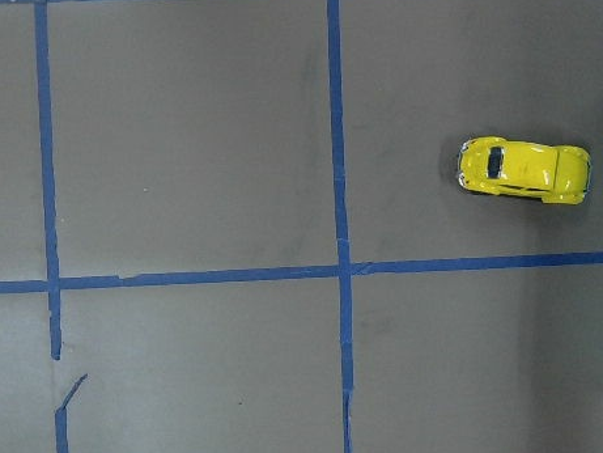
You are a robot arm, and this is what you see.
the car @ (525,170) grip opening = 0.043 m
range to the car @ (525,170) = 0.479 m
